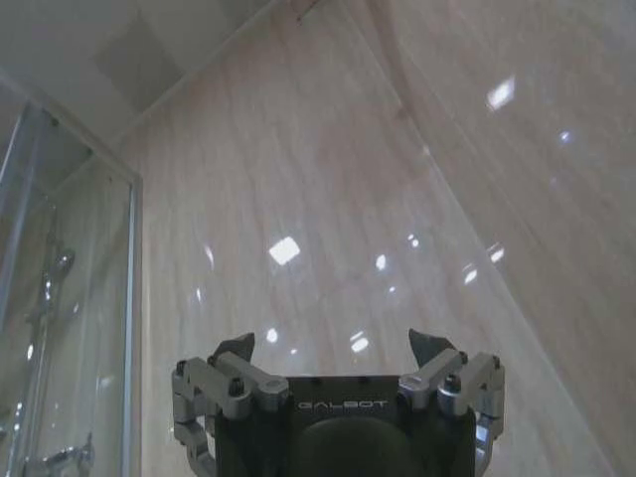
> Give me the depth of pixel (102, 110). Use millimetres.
About 1613 millimetres.
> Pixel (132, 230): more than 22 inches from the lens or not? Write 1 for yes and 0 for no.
1
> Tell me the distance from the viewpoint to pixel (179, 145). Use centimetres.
Somewhere near 147.6 centimetres.
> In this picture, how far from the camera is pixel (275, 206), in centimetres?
110.1 centimetres, roughly.
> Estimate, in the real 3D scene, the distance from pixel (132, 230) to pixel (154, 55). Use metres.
roughly 0.657 metres
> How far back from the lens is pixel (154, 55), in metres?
It's roughly 1.513 metres from the lens.
